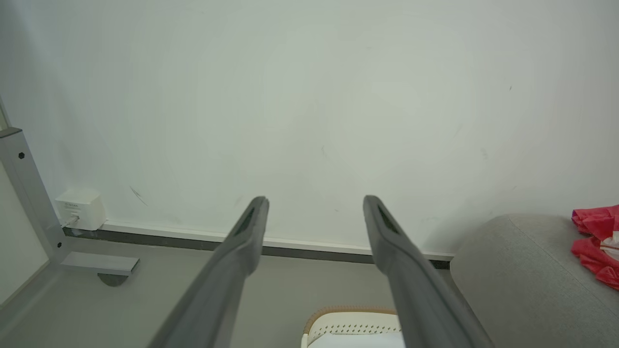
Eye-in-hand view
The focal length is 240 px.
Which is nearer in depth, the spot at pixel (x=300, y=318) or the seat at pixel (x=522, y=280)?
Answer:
the seat at pixel (x=522, y=280)
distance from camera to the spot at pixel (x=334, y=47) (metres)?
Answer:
about 0.480 m
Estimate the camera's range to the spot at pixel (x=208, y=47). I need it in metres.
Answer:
about 0.467 m
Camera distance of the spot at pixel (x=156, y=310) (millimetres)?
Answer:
about 541 mm
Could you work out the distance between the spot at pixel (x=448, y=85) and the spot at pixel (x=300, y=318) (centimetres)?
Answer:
about 66.0 cm
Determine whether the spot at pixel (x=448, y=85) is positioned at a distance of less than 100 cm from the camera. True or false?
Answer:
true
